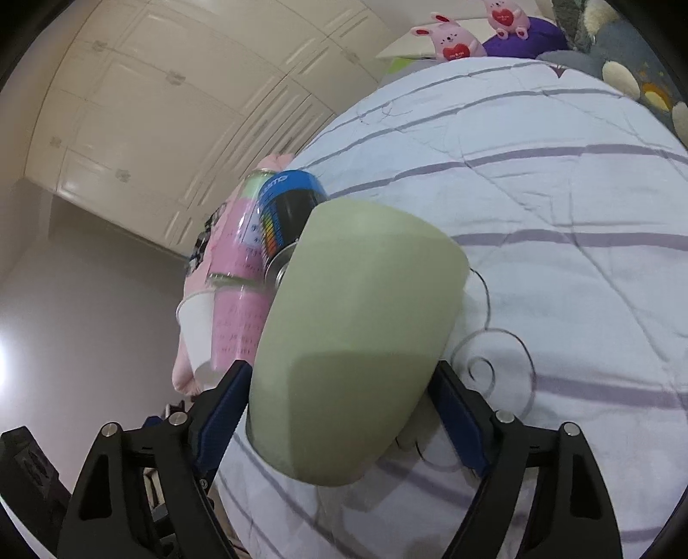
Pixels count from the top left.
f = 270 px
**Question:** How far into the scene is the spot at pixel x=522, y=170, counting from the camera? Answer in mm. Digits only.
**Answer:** 112

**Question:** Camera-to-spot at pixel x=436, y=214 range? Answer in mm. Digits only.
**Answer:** 150

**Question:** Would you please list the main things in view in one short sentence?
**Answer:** In view are a pale green cup-like object, some cans, a white cup, plush toys, a patterned bed or cloth surface, white cabinets and a black gripper.

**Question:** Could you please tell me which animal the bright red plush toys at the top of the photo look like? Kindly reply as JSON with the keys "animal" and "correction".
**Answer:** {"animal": "rabbit", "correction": "The plush toys are pink, not bright red, though they have red hearts."}

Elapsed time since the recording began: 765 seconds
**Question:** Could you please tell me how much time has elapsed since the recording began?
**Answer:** 765 seconds have elapsed since the recording began.

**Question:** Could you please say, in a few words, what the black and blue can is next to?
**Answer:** Next to a pink can.

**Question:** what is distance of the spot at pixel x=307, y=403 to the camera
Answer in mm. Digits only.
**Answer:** 83

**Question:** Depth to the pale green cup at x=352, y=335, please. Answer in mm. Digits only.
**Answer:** 82

